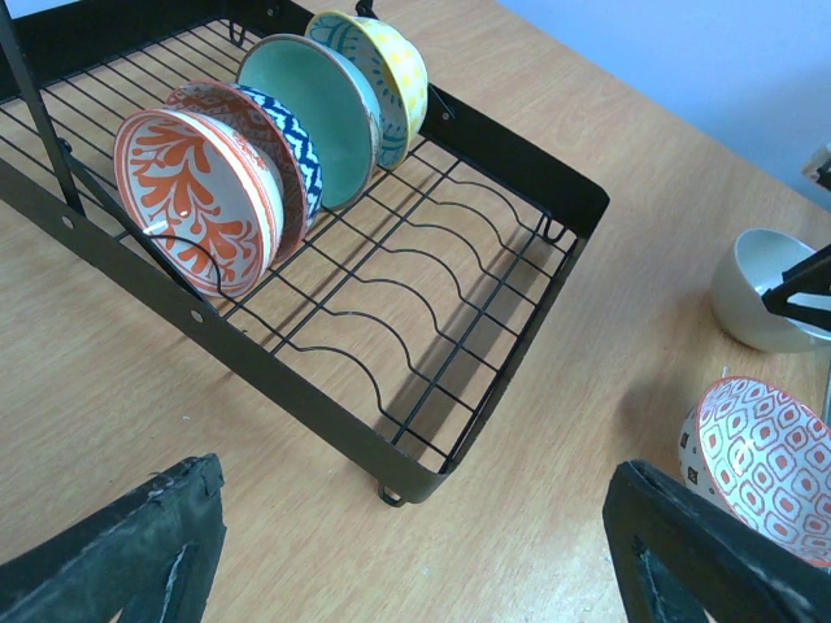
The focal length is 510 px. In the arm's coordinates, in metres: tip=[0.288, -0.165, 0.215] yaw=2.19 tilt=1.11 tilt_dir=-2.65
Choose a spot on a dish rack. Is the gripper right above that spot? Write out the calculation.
Dish rack: at (391, 334)
Going straight down, the gripper lands at: (317, 607)
Gap right in the picture ≈ 0.031 m
Gap up in the picture ≈ 0.168 m
Picture right, in the arm's axes = (cos(yaw), sin(yaw)) = (cos(2.19), sin(2.19)) = (-0.580, 0.814)
Picture up, in the arm's axes = (-sin(yaw), cos(yaw)) = (-0.814, -0.580)
Move = gap right * picture right + gap up * picture up = 0.031 * (-0.580, 0.814) + 0.168 * (-0.814, -0.580) = (-0.155, -0.072) m
Goal = tip + move = (0.288, -0.165) + (-0.155, -0.072) = (0.133, -0.237) m
Length of the move = sqrt((-0.155)^2 + (-0.072)^2) = 0.171 m
Lined up (within 0.02 m)? 0.171 >= 0.02, so no
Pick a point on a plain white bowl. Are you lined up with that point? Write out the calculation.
Plain white bowl: at (736, 284)
Going straight down, the gripper lands at: (317, 607)
Gap right in the picture ≈ 0.301 m
Gap up in the picture ≈ 0.230 m
Picture right, in the arm's axes = (cos(yaw), sin(yaw)) = (cos(2.19), sin(2.19)) = (-0.580, 0.814)
Picture up, in the arm's axes = (-sin(yaw), cos(yaw)) = (-0.814, -0.580)
Move = gap right * picture right + gap up * picture up = 0.301 * (-0.580, 0.814) + 0.230 * (-0.814, -0.580) = (-0.362, 0.112) m
Goal = tip + move = (0.288, -0.165) + (-0.362, 0.112) = (-0.074, -0.053) m
Length of the move = sqrt((-0.362)^2 + 0.112^2) = 0.379 m
Lined up (within 0.02 m)? 0.379 >= 0.02, so no
